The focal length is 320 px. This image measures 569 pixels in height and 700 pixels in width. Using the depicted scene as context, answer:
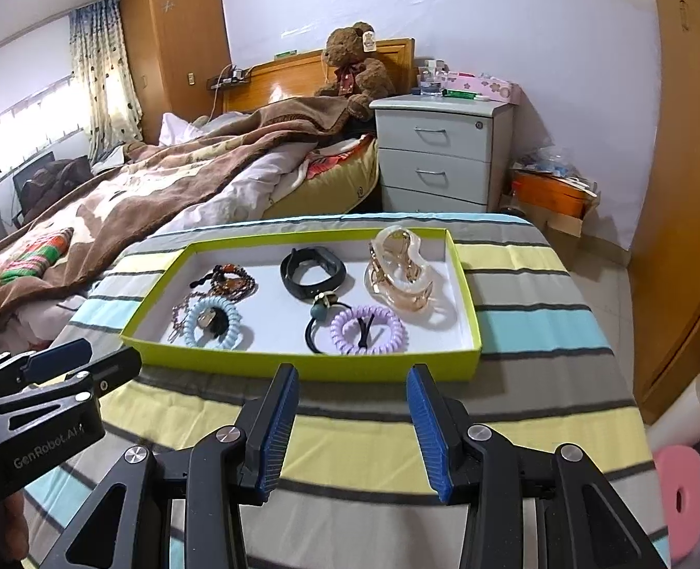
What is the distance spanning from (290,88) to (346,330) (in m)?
1.789

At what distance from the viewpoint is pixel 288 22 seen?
4.556ft

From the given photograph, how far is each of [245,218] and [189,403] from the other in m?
0.568

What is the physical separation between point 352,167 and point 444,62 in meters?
0.705

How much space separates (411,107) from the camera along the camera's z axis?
33.75 inches

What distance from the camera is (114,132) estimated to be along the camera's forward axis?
1.882 metres

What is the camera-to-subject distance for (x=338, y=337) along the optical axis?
237 millimetres

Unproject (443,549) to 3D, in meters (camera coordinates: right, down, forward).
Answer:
(0.047, 0.133, 0.115)

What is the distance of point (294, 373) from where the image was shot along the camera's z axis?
111 millimetres

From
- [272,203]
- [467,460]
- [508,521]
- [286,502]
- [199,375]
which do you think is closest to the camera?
[508,521]

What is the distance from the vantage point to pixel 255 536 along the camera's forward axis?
0.128 metres

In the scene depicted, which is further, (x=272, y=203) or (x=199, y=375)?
(x=272, y=203)

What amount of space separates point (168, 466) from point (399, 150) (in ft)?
3.464

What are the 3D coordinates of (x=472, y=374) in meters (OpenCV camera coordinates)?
(0.081, 0.059, 0.193)

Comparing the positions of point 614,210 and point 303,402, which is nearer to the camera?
point 303,402

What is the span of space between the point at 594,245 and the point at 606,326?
0.476m

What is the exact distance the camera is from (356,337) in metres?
0.239

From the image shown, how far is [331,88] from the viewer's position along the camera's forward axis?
111.9cm

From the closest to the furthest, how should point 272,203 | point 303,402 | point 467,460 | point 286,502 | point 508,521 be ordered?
point 508,521, point 467,460, point 286,502, point 303,402, point 272,203

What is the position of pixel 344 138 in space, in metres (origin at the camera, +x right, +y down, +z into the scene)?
(-0.021, -0.535, 1.086)

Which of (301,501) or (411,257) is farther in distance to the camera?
(411,257)

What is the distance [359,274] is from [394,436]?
0.527 feet

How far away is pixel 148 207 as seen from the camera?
2.214ft
